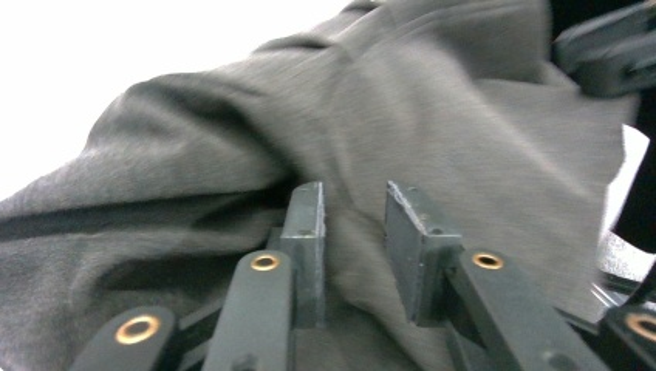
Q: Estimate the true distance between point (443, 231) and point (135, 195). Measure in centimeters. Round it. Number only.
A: 9
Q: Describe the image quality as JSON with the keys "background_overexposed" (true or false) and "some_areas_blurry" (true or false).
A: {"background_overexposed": true, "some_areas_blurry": true}
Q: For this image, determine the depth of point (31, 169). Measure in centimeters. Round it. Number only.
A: 18
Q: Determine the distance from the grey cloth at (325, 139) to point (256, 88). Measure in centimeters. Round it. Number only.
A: 3
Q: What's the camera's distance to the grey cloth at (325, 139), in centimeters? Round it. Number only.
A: 13
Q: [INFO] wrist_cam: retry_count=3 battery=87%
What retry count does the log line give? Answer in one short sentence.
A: The log line gives a retry count of 3.
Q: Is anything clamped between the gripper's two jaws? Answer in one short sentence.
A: No, the jaws are open and nothing is clamped between them.
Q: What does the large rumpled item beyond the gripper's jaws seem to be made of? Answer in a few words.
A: Soft woven fabric
